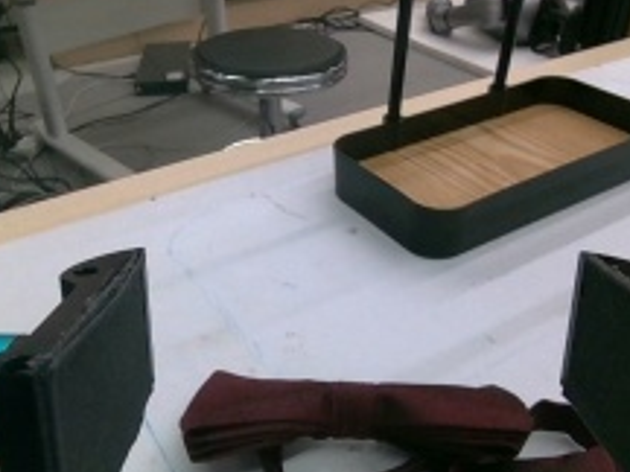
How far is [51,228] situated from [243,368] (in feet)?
0.540

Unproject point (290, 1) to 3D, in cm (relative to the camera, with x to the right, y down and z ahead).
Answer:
(-11.5, -105.3, 288.6)

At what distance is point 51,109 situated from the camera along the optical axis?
1718 millimetres

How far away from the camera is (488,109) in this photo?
0.433 meters

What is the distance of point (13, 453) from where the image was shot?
6.9cm

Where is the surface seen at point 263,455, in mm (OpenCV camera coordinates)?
(-19, 79, 225)

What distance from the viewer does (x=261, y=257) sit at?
0.328 metres

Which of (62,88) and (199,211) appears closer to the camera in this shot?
(199,211)

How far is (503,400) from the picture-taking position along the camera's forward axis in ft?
0.716

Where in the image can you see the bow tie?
(366, 429)

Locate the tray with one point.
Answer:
(497, 190)

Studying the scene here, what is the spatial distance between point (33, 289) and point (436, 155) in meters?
0.244

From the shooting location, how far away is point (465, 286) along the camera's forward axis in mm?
306

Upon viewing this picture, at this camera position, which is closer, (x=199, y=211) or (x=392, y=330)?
(x=392, y=330)

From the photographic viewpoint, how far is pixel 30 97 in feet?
6.708

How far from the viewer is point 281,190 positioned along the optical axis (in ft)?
1.261

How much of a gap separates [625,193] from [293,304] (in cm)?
21.7

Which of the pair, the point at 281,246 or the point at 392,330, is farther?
the point at 281,246

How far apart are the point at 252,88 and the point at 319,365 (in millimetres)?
970
